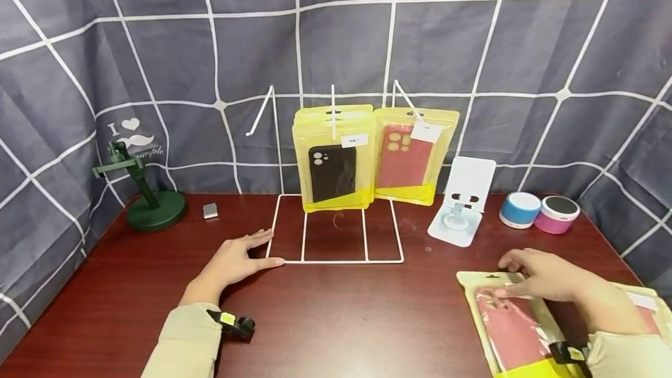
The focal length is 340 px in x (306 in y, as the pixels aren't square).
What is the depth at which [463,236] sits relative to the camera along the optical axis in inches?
26.56

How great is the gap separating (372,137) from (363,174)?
8.3 centimetres

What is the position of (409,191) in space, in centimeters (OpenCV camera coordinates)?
(13.1, 0.6, 61.2)

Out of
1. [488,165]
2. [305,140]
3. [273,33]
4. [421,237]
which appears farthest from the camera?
[421,237]

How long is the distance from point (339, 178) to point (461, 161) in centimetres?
23.5

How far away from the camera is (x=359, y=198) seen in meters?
0.606

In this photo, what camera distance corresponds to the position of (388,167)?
0.582m

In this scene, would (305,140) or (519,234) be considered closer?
(305,140)

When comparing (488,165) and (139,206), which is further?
(139,206)

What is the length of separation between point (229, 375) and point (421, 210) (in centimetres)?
49.6

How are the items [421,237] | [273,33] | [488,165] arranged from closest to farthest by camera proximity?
[273,33] < [488,165] < [421,237]

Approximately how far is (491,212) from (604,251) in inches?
7.76

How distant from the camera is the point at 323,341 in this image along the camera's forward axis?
1.656ft

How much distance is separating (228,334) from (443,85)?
23.05 inches

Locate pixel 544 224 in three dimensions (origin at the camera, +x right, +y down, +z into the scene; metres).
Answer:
(0.402, 0.076, 0.674)

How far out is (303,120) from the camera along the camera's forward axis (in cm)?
49.8

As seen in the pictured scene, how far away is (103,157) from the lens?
658 mm

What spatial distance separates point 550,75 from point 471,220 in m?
0.319

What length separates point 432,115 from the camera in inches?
19.57

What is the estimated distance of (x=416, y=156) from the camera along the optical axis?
54.7cm

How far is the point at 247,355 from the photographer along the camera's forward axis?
1.600ft

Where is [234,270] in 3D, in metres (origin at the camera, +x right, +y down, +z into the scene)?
(-0.170, 0.152, 0.556)

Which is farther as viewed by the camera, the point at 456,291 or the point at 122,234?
the point at 122,234
